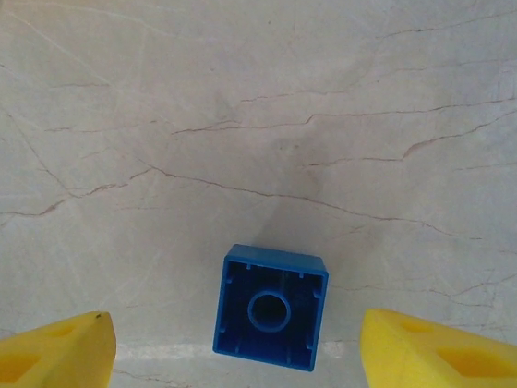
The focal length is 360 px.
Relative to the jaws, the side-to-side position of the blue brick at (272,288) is 0.012 meters to the right.
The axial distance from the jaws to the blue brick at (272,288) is 0.021 meters.
